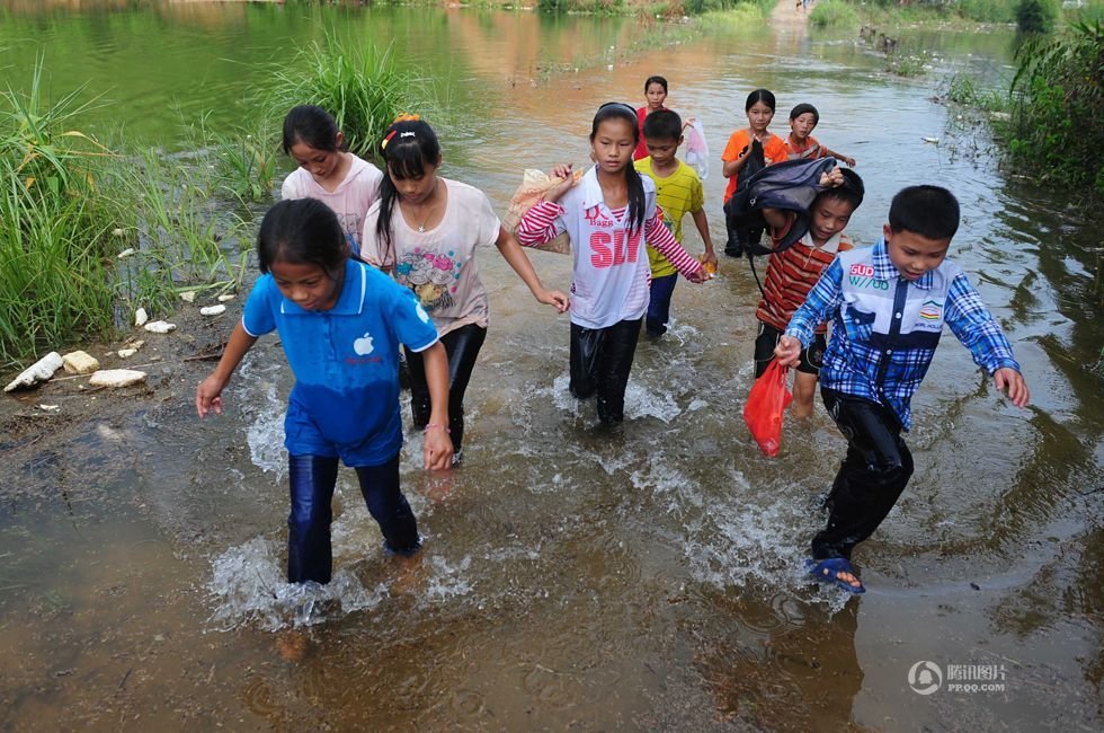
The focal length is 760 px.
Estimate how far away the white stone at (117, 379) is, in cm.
430.1
